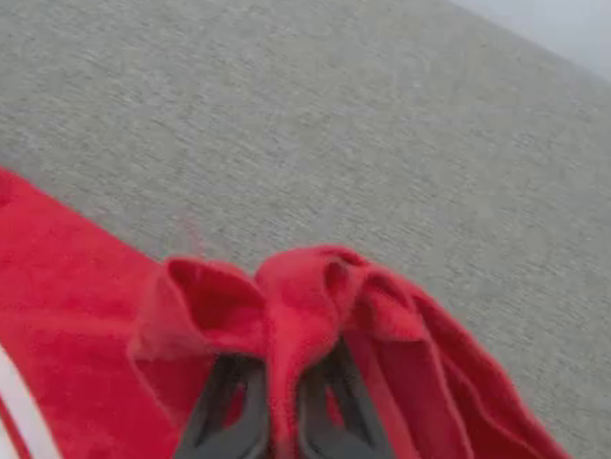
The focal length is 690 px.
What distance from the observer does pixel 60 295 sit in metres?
0.247

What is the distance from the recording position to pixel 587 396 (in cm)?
29.9

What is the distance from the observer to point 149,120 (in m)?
0.312

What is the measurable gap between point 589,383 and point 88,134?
0.243 m

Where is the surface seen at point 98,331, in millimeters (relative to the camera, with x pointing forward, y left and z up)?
(238, 72, -36)

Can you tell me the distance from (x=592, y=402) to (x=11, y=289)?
0.240 metres

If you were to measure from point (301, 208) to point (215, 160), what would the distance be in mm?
44

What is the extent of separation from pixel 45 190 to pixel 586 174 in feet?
0.909

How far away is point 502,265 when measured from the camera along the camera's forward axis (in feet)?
1.068

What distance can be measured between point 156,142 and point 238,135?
39mm

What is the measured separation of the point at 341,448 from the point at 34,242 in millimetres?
208

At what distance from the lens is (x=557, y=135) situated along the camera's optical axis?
39.1cm

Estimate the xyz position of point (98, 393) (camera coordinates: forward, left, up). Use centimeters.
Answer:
(23.2, 7.0, -5.6)

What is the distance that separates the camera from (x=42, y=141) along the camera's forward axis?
29.0cm

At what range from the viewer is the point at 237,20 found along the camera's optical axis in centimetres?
36.6

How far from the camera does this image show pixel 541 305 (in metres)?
0.319

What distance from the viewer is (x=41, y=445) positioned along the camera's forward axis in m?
0.215

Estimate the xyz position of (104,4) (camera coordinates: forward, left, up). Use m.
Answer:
(0.343, 0.100, 0.111)
